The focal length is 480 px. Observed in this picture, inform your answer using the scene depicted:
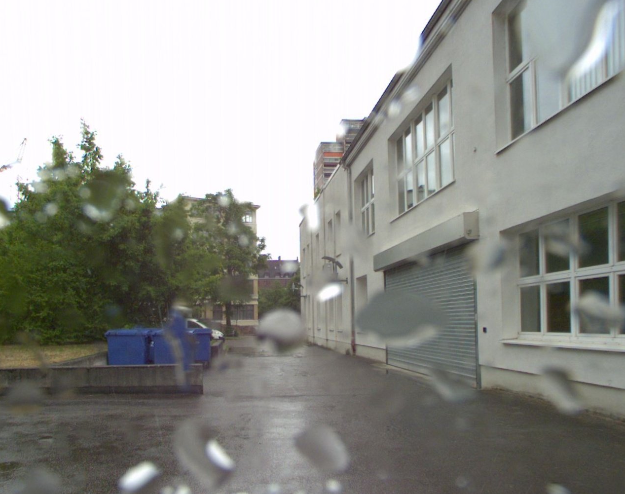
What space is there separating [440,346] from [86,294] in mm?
12634

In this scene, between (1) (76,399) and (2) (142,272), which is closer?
(1) (76,399)

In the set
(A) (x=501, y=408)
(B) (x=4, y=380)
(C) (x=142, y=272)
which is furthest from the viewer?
(C) (x=142, y=272)

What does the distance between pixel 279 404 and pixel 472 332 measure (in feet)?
16.1

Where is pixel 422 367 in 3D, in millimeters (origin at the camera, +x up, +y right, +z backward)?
(-3382, 3029, -13583)

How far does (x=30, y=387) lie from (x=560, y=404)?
9.31 m

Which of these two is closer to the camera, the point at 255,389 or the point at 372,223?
the point at 255,389

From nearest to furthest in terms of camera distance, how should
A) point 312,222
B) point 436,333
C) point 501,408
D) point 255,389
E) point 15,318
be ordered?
point 501,408 < point 255,389 < point 436,333 < point 15,318 < point 312,222

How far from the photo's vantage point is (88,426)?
329 inches

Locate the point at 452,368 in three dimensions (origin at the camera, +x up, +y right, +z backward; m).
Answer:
(-2.93, 3.34, -11.74)

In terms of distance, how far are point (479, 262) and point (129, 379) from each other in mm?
7597

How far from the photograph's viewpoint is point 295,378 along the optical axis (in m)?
12.6

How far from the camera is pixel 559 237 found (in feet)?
33.1

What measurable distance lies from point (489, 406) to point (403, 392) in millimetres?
2094

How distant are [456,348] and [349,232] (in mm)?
10817

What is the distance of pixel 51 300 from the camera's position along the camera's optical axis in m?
15.8

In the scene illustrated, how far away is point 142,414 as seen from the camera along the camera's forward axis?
7375 millimetres

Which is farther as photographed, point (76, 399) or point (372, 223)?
point (372, 223)

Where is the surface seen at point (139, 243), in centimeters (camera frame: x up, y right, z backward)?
(14, -675, -1816)

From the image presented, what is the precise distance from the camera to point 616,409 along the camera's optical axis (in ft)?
22.5

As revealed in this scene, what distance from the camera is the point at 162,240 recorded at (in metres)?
18.4

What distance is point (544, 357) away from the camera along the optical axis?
838 centimetres

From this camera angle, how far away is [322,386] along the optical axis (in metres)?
10.7
